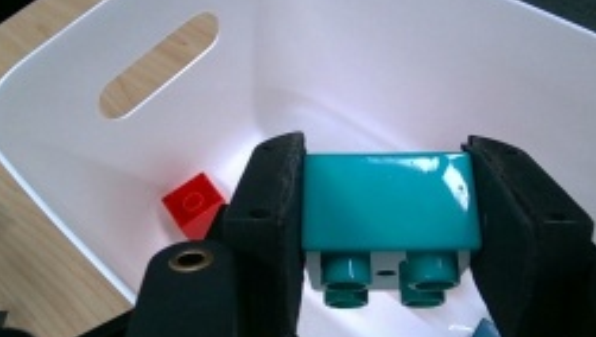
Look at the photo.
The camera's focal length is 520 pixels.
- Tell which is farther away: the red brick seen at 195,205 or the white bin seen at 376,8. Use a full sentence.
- Between the red brick seen at 195,205 and the white bin seen at 376,8, the more distant from the lens is the red brick.
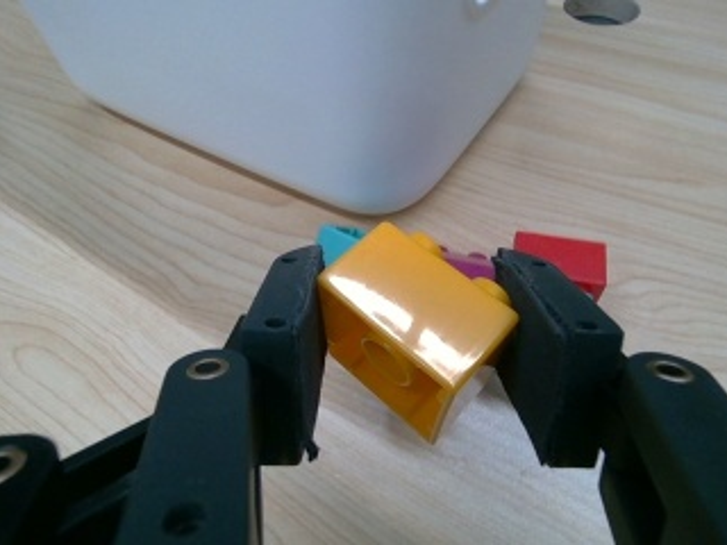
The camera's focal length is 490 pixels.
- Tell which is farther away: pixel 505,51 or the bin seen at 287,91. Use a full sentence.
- Between pixel 505,51 and the bin seen at 287,91, the more distant from the lens is pixel 505,51.
